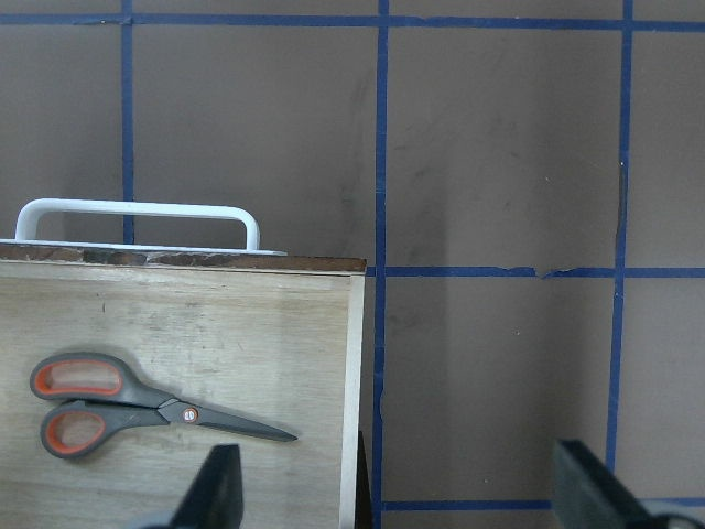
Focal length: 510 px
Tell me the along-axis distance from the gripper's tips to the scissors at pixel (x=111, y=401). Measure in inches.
Approximately 8.5 inches
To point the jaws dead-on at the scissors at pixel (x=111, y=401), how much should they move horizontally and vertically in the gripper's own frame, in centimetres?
Left 19.4 centimetres and down 6.4 centimetres
